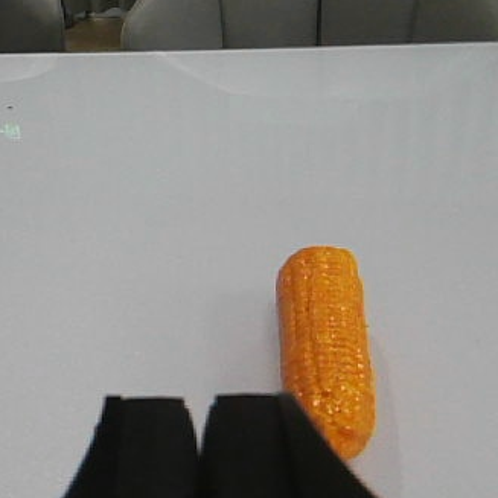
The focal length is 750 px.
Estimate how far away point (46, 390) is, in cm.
37.1
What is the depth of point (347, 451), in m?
0.313
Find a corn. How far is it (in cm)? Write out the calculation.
Pixel: (325, 344)
Edge pixels: (280, 359), (369, 348)
Size in pixels = √((369 − 280)² + (359 − 348)²) = 90 px
True size ≈ 4.0 cm
Depth = focal length × true size / size in pixels = 750 × 4.0 / 90 = 33.3 cm
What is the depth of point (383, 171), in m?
0.559
